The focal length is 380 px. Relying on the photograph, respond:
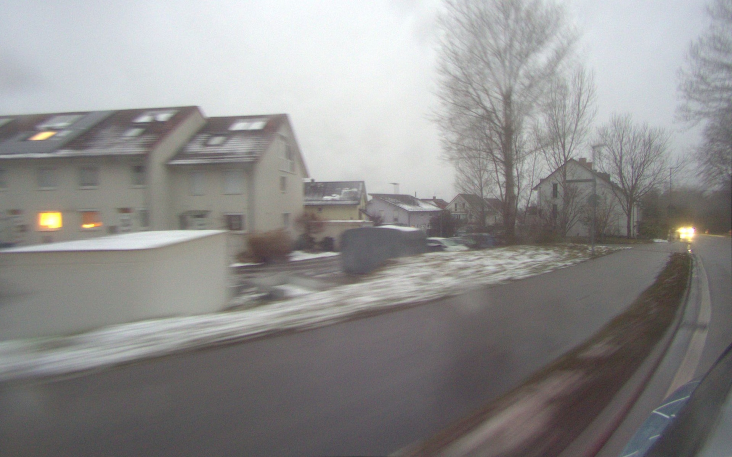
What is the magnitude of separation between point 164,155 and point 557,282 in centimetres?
2451

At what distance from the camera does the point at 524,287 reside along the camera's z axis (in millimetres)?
8276

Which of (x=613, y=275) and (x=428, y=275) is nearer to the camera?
(x=428, y=275)

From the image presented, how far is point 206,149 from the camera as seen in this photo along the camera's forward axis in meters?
26.3

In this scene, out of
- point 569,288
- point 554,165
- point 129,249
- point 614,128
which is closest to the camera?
point 129,249

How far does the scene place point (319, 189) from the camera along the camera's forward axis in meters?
53.8

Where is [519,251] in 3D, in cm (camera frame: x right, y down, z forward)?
(687, 115, 1637)

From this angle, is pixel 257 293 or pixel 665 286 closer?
pixel 665 286

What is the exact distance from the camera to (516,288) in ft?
26.4

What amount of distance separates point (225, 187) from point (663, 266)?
23568 mm

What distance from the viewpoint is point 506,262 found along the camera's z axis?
1291 cm

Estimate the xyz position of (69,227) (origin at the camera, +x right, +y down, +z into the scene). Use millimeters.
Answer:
(-19179, 220, 24900)

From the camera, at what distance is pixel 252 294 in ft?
47.8

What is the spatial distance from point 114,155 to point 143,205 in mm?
3297

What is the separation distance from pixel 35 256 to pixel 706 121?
30.2 meters

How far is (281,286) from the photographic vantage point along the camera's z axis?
13554mm

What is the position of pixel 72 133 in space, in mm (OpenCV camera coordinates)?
(-19987, -6029, 26236)

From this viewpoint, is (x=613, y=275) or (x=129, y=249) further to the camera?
(x=613, y=275)

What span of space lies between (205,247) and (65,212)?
2083 cm

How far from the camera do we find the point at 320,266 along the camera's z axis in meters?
21.6

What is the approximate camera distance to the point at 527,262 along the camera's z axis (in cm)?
1403

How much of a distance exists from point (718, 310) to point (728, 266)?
34.2 ft

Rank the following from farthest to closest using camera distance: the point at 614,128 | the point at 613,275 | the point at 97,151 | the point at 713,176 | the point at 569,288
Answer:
the point at 713,176, the point at 614,128, the point at 97,151, the point at 613,275, the point at 569,288
